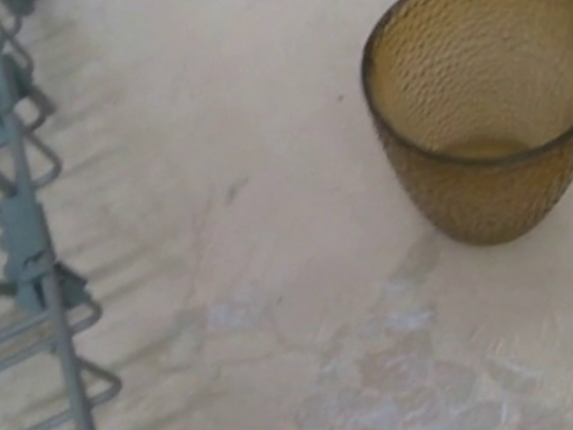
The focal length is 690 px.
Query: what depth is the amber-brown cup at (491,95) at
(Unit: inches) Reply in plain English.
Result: Roughly 10.3 inches from the viewpoint.
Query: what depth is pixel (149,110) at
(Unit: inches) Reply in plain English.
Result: Roughly 13.3 inches from the viewpoint.
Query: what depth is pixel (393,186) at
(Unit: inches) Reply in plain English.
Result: Roughly 11.2 inches from the viewpoint.
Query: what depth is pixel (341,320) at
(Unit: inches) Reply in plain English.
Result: Roughly 10.3 inches from the viewpoint.
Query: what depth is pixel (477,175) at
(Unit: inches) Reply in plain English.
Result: Roughly 7.6 inches from the viewpoint.
